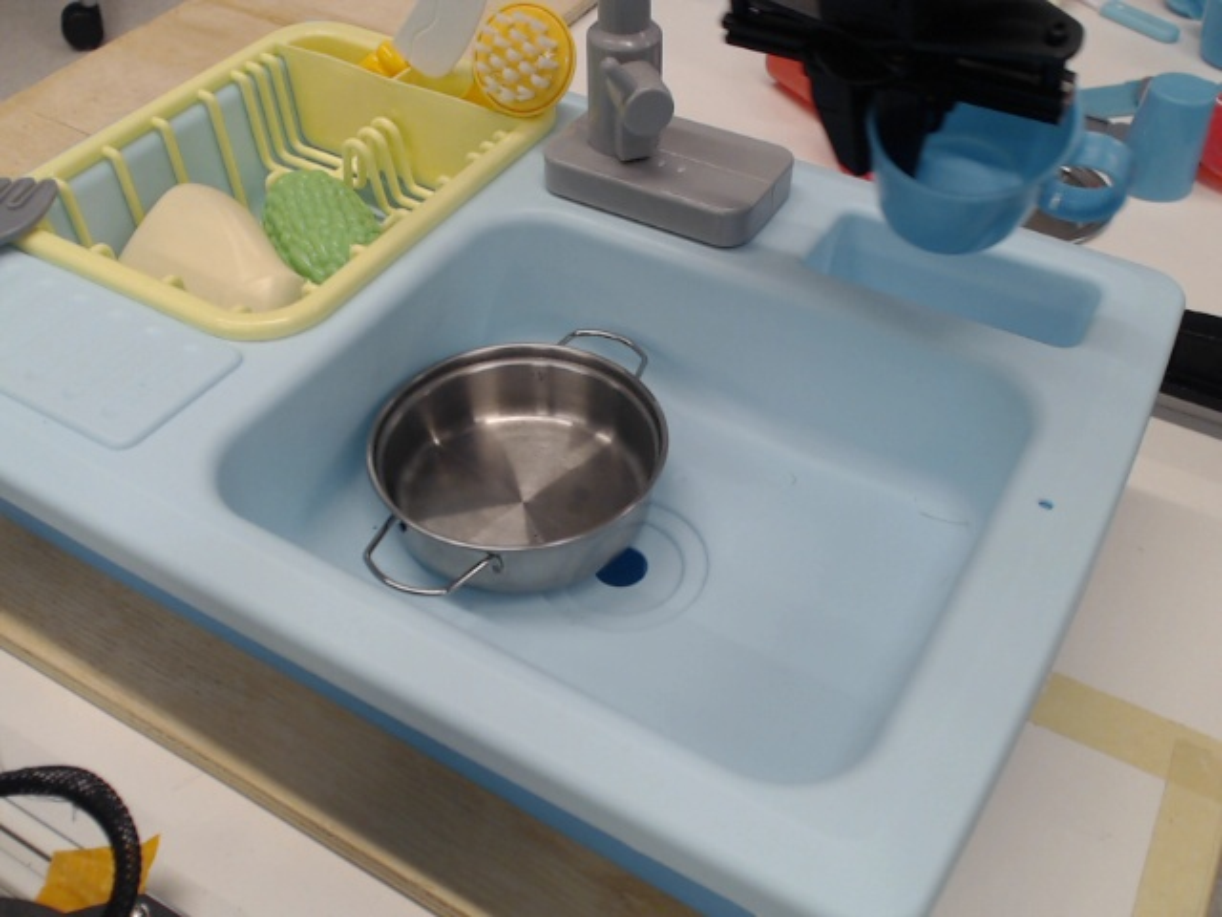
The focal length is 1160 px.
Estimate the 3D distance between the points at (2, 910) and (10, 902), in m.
0.002
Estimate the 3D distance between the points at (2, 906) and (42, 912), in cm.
1.0
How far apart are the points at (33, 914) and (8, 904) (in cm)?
0.7
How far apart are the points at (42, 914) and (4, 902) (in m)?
0.010
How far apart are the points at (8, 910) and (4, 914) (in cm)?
0.1
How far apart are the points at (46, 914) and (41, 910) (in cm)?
0.2
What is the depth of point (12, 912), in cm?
25.8
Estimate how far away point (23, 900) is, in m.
0.260
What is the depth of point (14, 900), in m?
0.260
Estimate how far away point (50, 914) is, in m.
0.257
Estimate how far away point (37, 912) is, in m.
0.258
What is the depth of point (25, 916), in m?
0.257
